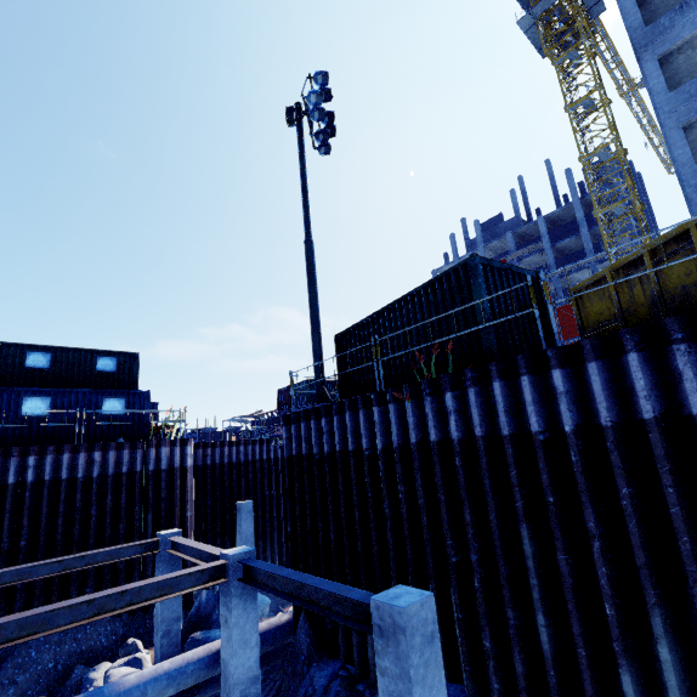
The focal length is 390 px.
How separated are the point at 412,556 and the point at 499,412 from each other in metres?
3.51

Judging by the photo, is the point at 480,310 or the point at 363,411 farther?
the point at 363,411

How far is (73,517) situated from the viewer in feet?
47.1

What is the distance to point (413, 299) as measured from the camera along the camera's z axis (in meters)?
10.1

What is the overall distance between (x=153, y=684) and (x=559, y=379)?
34.7 feet

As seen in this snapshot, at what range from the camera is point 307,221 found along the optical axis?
13.3 meters

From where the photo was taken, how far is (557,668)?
5.58m

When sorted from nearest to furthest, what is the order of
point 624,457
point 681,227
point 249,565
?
point 624,457
point 681,227
point 249,565

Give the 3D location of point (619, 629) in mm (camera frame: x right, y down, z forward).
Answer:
(3577, 3696, 5054)

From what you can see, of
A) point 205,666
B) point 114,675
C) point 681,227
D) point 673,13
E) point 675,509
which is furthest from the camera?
point 673,13

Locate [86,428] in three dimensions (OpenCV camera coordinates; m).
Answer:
(-11.71, 3.56, 17.38)

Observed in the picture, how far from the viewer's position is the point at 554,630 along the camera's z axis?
18.7 ft

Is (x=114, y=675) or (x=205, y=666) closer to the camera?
(x=205, y=666)

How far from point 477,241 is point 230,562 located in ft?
173

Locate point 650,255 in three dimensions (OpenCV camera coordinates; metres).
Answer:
(5.17, -1.59, 6.67)

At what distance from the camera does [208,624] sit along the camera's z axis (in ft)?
46.0

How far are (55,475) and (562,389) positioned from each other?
17.0 m

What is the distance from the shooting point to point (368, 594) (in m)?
5.71

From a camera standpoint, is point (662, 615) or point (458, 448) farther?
point (458, 448)

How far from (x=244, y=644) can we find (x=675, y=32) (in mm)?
29332

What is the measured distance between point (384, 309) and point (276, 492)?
1745cm

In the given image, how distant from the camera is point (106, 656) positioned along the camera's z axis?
13.1 meters

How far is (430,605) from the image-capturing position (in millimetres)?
5042
